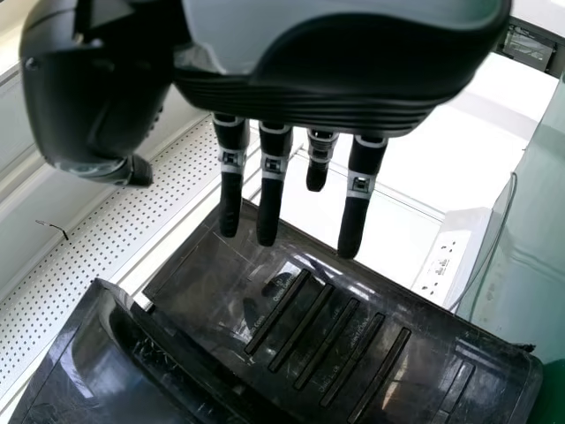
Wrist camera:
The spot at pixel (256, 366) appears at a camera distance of 17.5 cm.
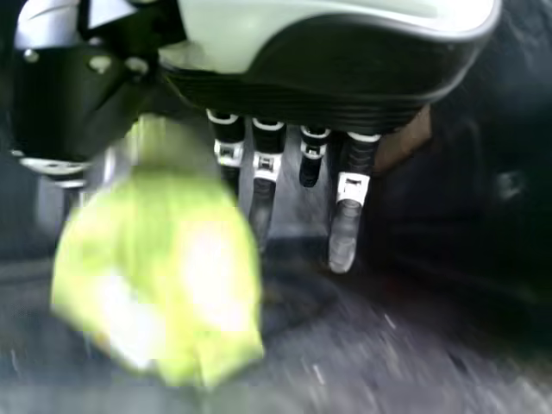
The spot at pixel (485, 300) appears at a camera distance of 8.3 cm.
